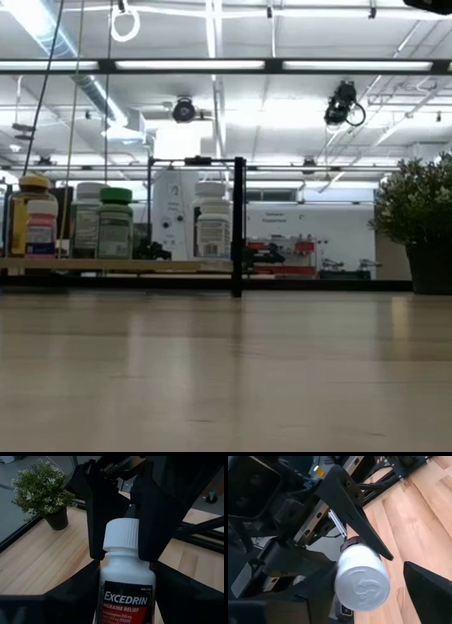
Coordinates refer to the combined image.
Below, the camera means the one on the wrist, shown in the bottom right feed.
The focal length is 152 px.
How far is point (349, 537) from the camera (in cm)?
65.5
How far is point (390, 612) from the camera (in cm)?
38.7
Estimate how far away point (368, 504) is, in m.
0.68
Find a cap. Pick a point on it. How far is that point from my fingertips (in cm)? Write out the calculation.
Where the fingertips would meet: pixel (372, 566), depth ≈ 10.9 cm
Cap: pixel (362, 579), depth ≈ 8.5 cm
Ahead = object depth - fingertip depth = 8.5 - 10.9 = -2.4 cm
Right of the fingertips ≈ -0.8 cm
Down from the fingertips ≈ 0.3 cm
Straight-line distance = √(ahead² + right² + down²) = √((-2.4)² + (-0.8)² + 0.3²) = 2.5 cm
